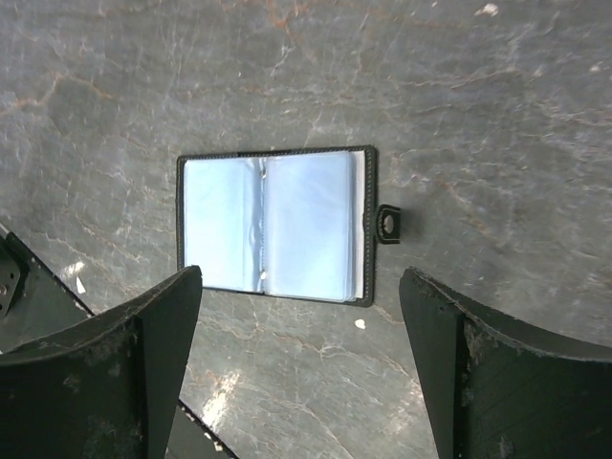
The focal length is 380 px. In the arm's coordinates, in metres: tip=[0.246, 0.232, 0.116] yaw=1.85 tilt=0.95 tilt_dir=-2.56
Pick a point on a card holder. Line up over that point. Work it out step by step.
Card holder: pixel (274, 224)
Going straight down, the gripper lands at: (359, 258)
Offset right in the picture ~ -0.059 m
Offset up in the picture ~ 0.022 m
Picture right, in the arm's axes = (cos(yaw), sin(yaw)) = (cos(1.85), sin(1.85)) = (-0.276, 0.961)
Picture up, in the arm's axes = (-sin(yaw), cos(yaw)) = (-0.961, -0.276)
Move = offset right * picture right + offset up * picture up = -0.059 * (-0.276, 0.961) + 0.022 * (-0.961, -0.276) = (-0.005, -0.063) m
Goal = tip + move = (0.246, 0.232) + (-0.005, -0.063) = (0.241, 0.169) m
Length of the move = sqrt((-0.005)**2 + (-0.063)**2) = 0.063 m
Lined up to begin with (within 0.02 m)? 0.063 >= 0.02, so no
